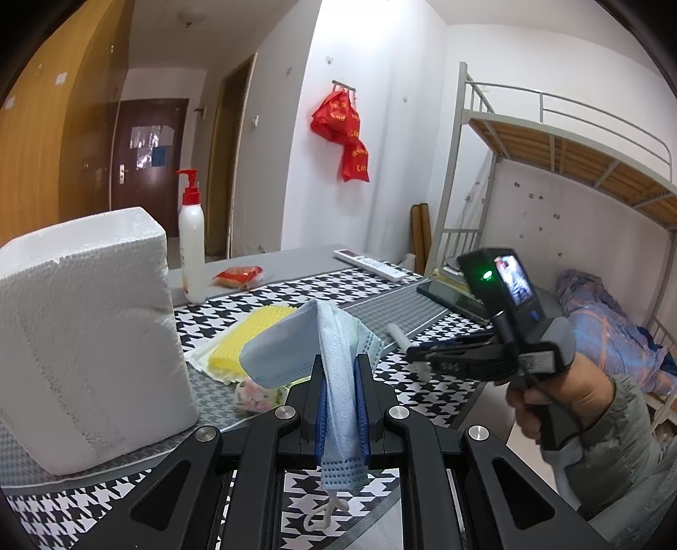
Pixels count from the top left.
Work out how far the spot at pixel [520, 232] is from the camera's viewpoint.
[a] 6.0 ft
[b] 23.5 ft
[c] 11.9 ft
[d] 46.4 ft
=> a
If you measured from the camera, how much farther would the spot at pixel [216, 179] be than the spot at pixel [190, 269]?
[a] 2.1 ft
[b] 6.6 ft
[c] 3.1 ft
[d] 4.5 ft
=> b
Where along the depth axis is the spot at pixel [333, 89], counting from the camera?
[a] 8.6 ft
[b] 4.0 ft
=> b
What depth would a depth sensor at the camera report for the spot at pixel [369, 281]?
[a] 1.8 ft
[b] 3.4 ft
[c] 0.9 ft
=> a
What depth would a depth sensor at the camera report for the spot at pixel [504, 396]?
[a] 0.9 ft
[b] 1.4 ft
=> a
